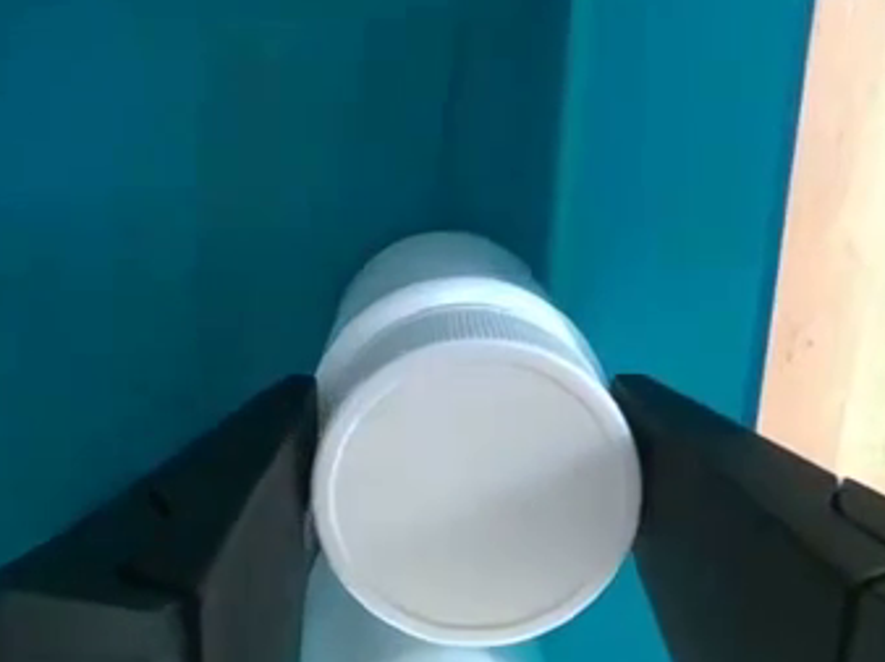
The depth at the bottle @ (475,467) is 9.5 cm.
